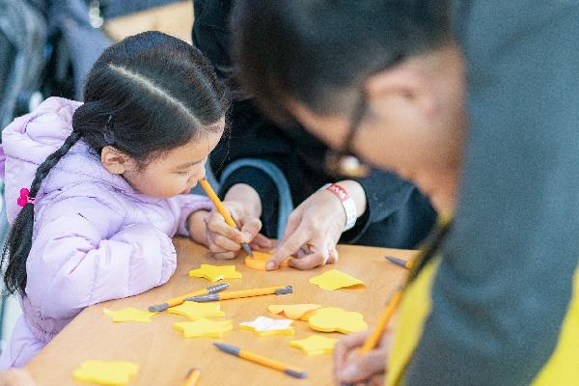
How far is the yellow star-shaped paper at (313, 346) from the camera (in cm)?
276.6
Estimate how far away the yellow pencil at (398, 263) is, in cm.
307.8
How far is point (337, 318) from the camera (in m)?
2.83
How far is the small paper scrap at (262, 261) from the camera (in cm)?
307.1
